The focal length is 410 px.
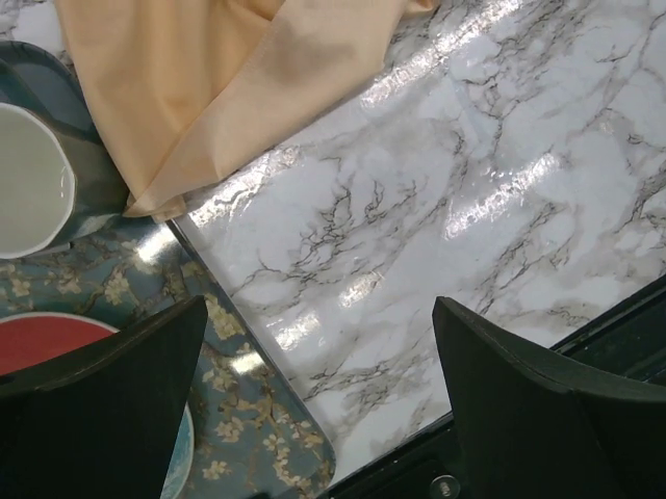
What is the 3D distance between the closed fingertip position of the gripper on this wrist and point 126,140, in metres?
0.203

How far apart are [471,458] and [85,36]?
1.047 ft

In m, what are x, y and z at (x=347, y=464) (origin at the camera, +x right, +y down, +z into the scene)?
(0.011, 0.200, 0.387)

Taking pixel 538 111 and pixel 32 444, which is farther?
pixel 538 111

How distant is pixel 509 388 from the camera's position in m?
0.087

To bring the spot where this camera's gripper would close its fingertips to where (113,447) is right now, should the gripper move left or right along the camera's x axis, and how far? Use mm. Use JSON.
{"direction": "left", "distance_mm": 42}

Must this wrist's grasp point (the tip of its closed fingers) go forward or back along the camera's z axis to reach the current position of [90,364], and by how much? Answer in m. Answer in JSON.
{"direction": "back", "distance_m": 0.064}

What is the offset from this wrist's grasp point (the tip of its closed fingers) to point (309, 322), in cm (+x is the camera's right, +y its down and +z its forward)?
(-1.7, 4.1, 21.0)

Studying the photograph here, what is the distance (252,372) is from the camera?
1.182 ft

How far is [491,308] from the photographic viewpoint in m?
0.365

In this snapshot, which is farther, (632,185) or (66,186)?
(632,185)

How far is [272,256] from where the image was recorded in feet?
1.139

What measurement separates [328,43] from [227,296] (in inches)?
8.41

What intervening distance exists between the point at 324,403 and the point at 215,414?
98mm

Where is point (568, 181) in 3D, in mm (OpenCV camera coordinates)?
(200, -63, 348)

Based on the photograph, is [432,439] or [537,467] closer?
[537,467]

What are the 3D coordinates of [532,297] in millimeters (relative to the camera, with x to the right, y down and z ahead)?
(177, 39, 365)

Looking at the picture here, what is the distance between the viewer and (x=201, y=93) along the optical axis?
306 millimetres

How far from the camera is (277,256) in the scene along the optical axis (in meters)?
0.347

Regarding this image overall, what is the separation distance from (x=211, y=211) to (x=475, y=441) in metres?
0.282

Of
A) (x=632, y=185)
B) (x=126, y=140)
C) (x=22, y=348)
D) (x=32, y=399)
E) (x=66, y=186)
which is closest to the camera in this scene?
(x=32, y=399)

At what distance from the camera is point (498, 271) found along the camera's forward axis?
0.359m

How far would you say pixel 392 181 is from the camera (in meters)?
0.341

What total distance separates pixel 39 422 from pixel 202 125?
27.5cm

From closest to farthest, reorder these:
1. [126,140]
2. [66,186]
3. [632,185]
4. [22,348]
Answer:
1. [66,186]
2. [126,140]
3. [22,348]
4. [632,185]

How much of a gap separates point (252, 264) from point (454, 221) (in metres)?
0.176

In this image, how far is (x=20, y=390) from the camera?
0.220 feet
